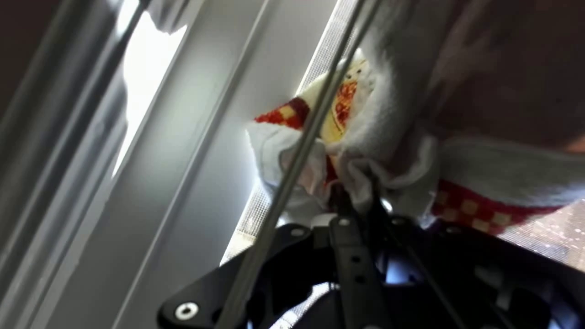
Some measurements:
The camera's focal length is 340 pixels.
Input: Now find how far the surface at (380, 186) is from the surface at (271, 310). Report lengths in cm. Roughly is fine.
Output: Looks like 7 centimetres.
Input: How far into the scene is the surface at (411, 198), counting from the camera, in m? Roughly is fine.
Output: I'd say 0.15 metres.
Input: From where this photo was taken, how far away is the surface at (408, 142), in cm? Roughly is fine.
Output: Roughly 15 centimetres.
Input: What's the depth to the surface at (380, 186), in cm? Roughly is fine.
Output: The depth is 15 centimetres.
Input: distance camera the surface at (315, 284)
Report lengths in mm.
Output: It's 126 millimetres away.
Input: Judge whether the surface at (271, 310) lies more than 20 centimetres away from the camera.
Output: No.
